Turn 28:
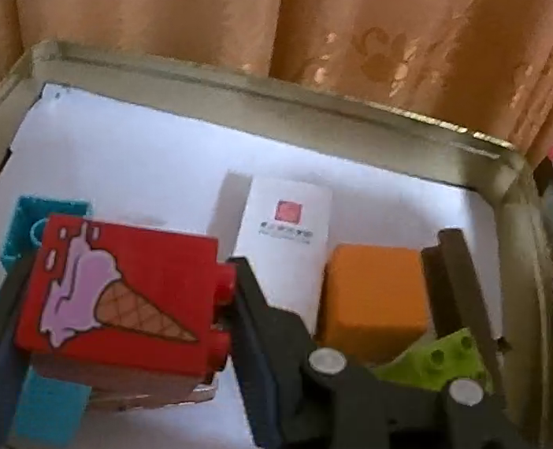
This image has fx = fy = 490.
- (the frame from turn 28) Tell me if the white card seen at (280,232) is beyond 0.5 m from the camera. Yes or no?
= No
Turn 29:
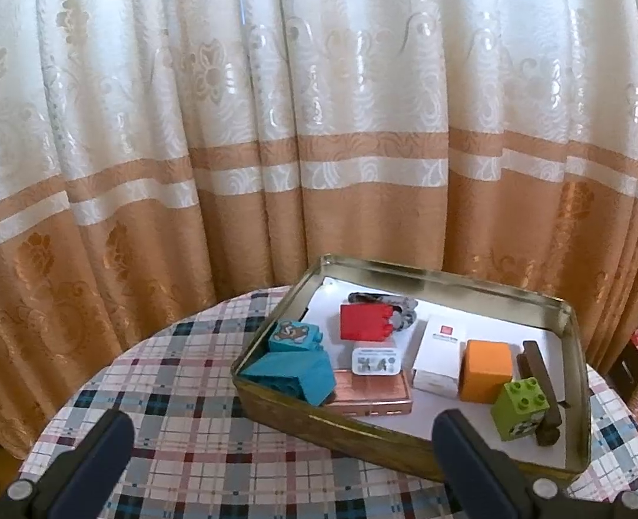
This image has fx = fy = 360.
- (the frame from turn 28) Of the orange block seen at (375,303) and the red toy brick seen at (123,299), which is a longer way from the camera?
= orange block
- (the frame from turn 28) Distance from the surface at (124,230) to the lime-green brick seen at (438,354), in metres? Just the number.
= 0.139
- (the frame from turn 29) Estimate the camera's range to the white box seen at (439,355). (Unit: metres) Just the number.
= 0.290
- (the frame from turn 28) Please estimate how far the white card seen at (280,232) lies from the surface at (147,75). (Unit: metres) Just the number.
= 0.115
